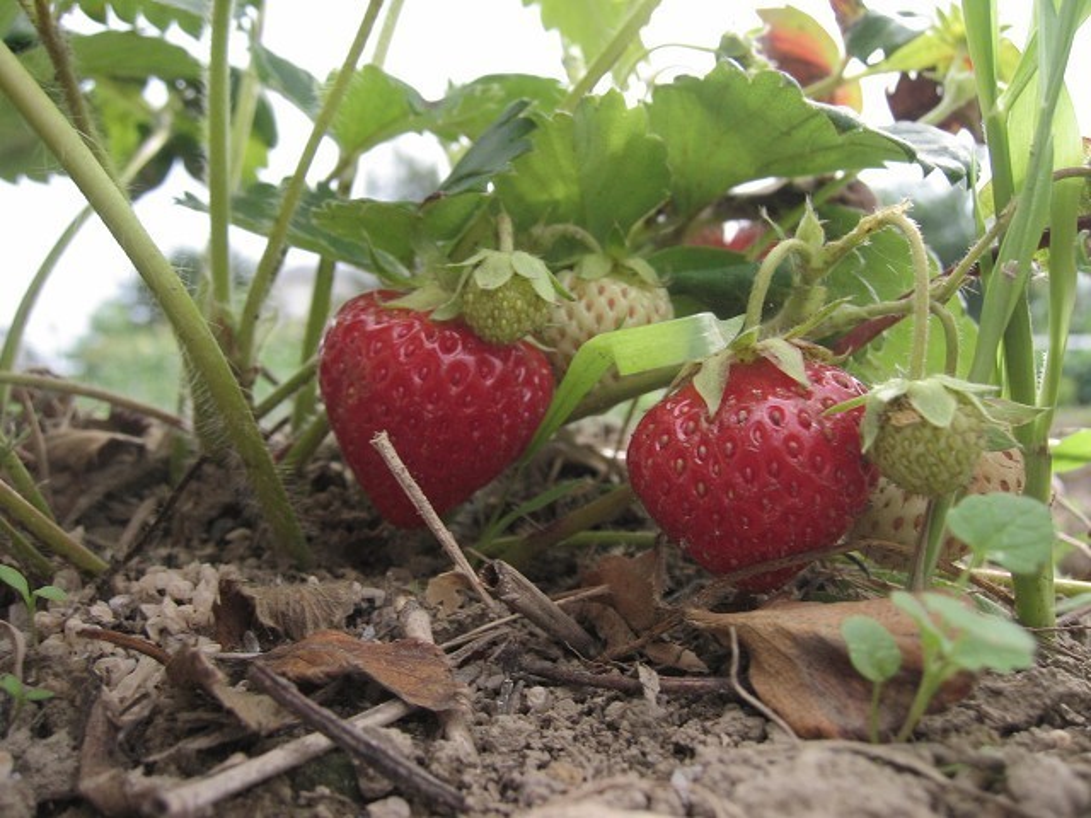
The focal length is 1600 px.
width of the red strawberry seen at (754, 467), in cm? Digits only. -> 3.2
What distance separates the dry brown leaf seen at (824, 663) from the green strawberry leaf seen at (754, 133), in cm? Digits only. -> 10.1
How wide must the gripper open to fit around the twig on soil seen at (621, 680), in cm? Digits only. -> 0.2
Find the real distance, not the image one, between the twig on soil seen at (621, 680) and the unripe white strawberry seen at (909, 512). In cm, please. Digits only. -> 5.5
